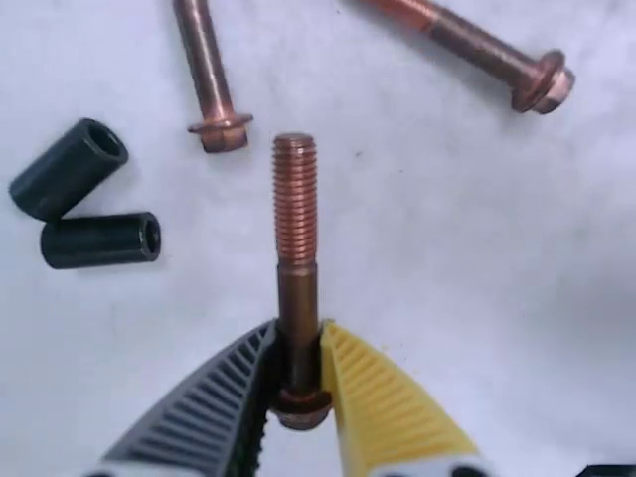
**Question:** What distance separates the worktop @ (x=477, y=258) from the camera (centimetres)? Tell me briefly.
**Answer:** That's 17.7 centimetres.

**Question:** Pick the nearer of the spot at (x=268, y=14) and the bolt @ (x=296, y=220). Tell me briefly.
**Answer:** The bolt @ (x=296, y=220) is the nearer one.

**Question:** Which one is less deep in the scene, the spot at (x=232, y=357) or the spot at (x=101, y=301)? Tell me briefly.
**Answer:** It looks like the spot at (x=232, y=357) is nearer.

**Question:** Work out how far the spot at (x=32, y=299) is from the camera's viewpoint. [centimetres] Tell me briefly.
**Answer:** Its depth is about 18.0 centimetres.

